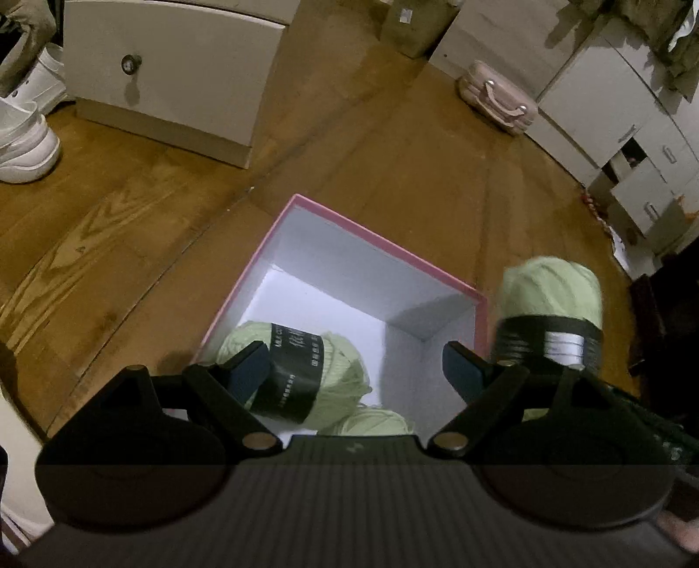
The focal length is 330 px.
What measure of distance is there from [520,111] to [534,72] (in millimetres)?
278

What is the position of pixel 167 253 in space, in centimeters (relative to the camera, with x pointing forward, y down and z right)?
(29.2, -1.8, -19.0)

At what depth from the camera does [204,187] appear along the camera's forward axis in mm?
353

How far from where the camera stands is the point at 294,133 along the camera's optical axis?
1.549 ft

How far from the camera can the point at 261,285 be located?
0.318m

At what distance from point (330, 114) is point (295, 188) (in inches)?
8.85

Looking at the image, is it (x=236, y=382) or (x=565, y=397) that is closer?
(x=565, y=397)

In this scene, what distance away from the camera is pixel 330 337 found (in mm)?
259

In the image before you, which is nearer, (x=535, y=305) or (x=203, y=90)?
(x=535, y=305)

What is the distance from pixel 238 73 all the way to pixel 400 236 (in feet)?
0.948

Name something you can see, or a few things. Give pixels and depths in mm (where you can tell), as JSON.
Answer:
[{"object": "pink box", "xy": [371, 232]}, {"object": "pink case", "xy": [498, 95], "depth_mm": 845}, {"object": "white cabinet", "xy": [170, 79], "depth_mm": 270}]

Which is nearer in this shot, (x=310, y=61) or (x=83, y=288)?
(x=83, y=288)

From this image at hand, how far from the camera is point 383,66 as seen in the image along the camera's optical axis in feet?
2.705

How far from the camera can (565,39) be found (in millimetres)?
754

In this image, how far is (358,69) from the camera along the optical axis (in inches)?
28.58

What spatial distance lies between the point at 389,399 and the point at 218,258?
22.5 cm

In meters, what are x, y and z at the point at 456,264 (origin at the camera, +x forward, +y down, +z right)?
(0.455, -0.010, 0.148)

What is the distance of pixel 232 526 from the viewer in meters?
0.036
